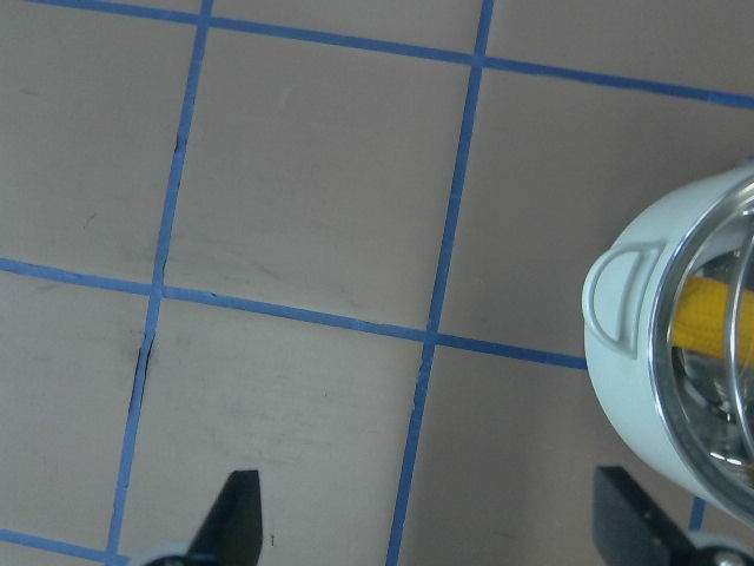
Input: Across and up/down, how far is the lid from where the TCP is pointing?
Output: right 7.8 in and up 0.3 in
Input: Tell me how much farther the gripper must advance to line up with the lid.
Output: roughly 7.8 in
